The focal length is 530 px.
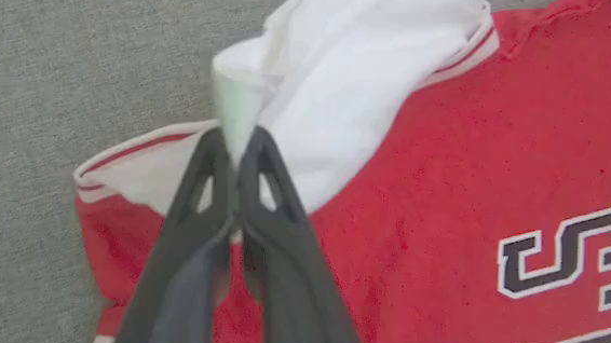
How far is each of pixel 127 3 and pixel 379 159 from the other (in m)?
0.125

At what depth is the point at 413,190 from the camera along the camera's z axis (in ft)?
0.718

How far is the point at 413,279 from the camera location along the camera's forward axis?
210 millimetres

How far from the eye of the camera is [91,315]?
0.595 ft

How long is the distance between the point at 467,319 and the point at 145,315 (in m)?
0.170

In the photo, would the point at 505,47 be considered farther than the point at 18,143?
Yes

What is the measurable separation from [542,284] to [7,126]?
21.6cm

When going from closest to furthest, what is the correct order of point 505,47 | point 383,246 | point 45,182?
point 45,182 → point 383,246 → point 505,47

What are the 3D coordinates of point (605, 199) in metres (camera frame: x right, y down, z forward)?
(0.121, 0.010, 0.238)

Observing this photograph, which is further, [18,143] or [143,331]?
[18,143]

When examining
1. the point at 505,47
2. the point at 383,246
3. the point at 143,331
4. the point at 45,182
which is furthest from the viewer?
the point at 505,47

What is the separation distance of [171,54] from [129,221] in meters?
0.073

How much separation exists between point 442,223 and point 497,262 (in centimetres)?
2.5

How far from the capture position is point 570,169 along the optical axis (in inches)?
9.36

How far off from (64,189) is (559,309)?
194 mm

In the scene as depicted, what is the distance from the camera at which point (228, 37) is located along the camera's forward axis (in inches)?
8.62

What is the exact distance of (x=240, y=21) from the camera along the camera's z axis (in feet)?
0.729

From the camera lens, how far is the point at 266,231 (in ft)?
0.266

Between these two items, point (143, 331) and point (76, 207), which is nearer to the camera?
point (143, 331)

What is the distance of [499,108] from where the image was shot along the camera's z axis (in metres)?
0.237

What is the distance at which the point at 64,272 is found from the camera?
0.182 meters

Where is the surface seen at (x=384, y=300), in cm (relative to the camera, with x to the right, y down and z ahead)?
(2.8, 4.6, 20.5)

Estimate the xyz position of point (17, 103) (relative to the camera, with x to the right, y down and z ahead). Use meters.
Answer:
(-0.114, -0.026, 0.192)
